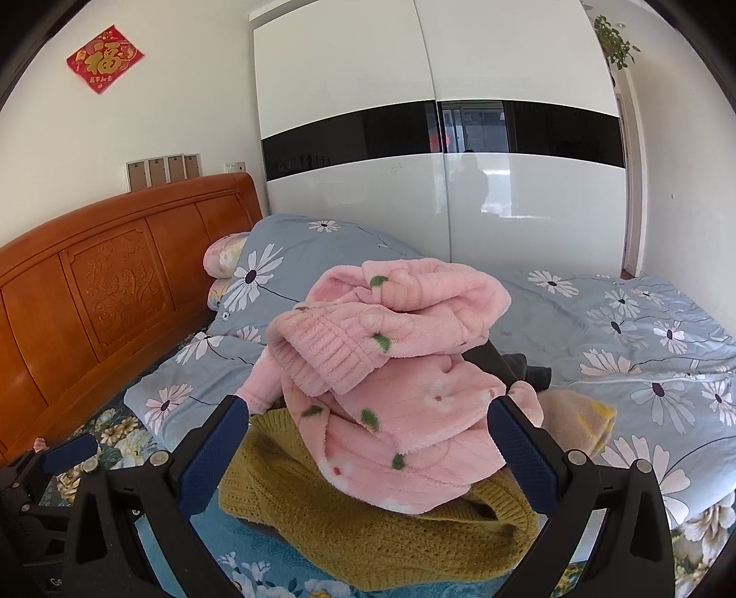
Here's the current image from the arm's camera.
Say the depth of the dark garment at pixel (515, 368). Answer in millimeters. Return JSON. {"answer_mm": 376}
the camera and the mustard sweater at pixel (368, 520) more than 100 mm apart? Return JSON. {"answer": true}
how far the mustard sweater at pixel (368, 520) from the pink fleece jacket at pixel (395, 396)
Answer in millimeters. Return JSON. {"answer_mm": 132}
I'd like the distance from the camera to point (332, 280). Answer in millimeters. Return JSON. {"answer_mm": 354}
The pink fleece jacket at pixel (395, 396) vs point (284, 220), which is nearer the lens? Return JSON. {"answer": "pink fleece jacket at pixel (395, 396)"}
depth of point (146, 447)
Answer in millimeters. Return JSON. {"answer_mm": 480}
What's the depth of point (208, 452) in this frame, in millimeters? Return JSON. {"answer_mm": 74}
Check: point (214, 310) nearer than 800 mm to camera? Return JSON. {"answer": false}
